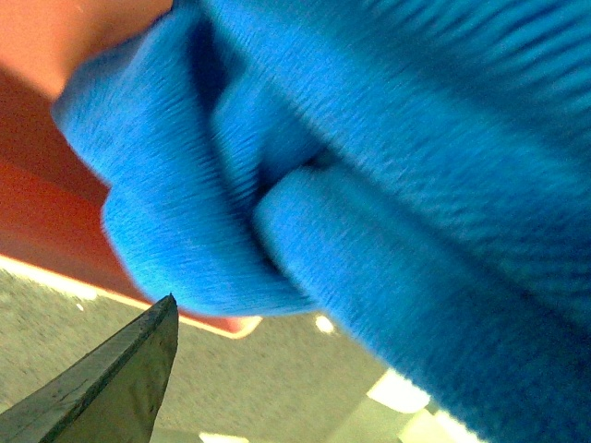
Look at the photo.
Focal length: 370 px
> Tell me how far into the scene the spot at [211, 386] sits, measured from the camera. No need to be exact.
Somewhere near 15 inches.
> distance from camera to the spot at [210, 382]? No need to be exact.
Close to 15 inches.
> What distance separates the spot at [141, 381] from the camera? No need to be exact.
Maybe 3 inches.
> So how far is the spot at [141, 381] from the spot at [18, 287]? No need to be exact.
9 inches
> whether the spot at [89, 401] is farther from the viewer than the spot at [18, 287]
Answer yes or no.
no
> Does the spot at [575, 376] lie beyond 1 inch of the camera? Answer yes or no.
yes
